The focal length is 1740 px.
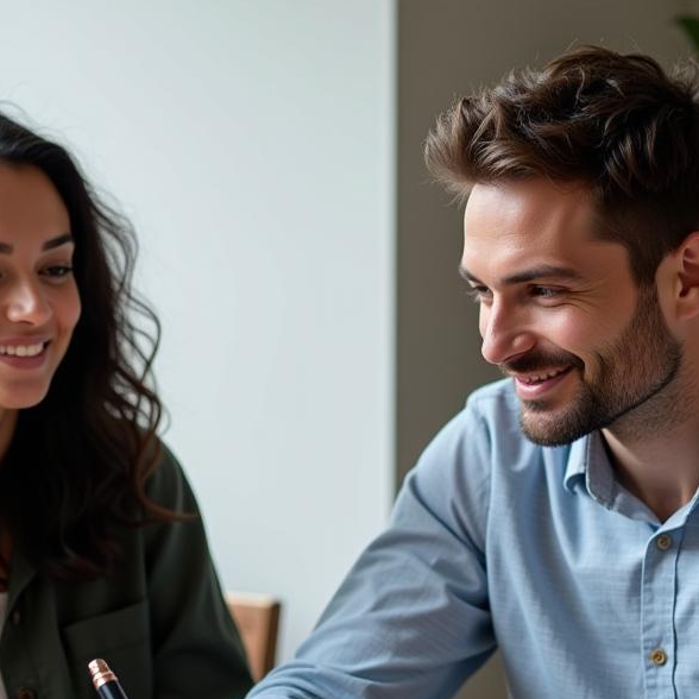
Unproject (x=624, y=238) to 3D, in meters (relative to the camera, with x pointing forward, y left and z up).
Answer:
(1.73, -0.27, 0.11)

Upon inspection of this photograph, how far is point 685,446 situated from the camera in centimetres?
178

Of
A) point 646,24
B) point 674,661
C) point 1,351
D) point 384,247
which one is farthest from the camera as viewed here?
point 646,24

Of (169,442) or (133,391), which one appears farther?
(169,442)

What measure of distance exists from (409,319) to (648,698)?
1.34 m

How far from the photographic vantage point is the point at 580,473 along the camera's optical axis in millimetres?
1799

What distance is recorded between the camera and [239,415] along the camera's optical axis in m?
3.13

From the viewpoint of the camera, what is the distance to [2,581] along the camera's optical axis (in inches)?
82.4

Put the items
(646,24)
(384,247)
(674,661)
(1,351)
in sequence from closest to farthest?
(674,661), (1,351), (384,247), (646,24)

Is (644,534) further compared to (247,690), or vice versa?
(247,690)

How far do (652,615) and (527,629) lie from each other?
0.49 feet

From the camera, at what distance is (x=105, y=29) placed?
3237 mm

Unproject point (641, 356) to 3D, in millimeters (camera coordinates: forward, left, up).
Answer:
(1737, -290, -7)

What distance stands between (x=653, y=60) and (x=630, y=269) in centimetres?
26

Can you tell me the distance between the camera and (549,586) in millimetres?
1814

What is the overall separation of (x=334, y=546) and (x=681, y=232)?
139 centimetres

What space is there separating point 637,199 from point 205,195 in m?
1.52

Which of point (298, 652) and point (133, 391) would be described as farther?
point (133, 391)

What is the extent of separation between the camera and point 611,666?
1763mm

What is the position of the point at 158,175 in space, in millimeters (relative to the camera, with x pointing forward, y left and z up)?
(3181, 348, 317)

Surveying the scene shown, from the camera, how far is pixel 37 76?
3.30m

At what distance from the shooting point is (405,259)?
297 centimetres

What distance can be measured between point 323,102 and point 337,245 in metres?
0.25
